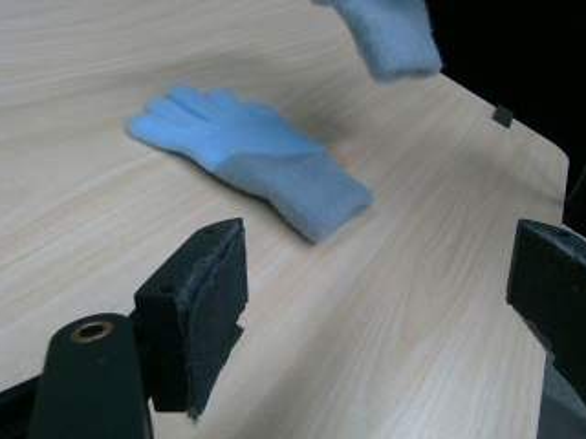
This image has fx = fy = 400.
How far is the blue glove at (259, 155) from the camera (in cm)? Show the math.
Physical size: about 13.1 cm
Opposite edges: (163, 99), (359, 213)
Size in pixels = sqrt((359 - 163)^2 + (213 - 99)^2) = 227 px
Depth = focal length * physical size / size in pixels = 400 * 13.1 / 227 = 23.1 cm
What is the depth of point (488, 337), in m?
0.204
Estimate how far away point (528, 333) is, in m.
0.215
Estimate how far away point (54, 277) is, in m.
0.146
